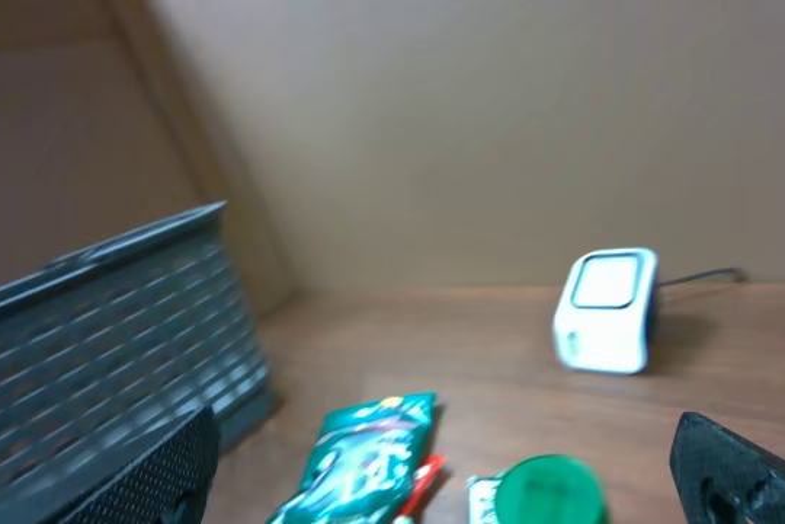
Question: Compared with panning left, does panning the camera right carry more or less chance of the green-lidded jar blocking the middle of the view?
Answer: more

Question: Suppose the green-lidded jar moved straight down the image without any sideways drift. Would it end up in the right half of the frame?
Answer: yes

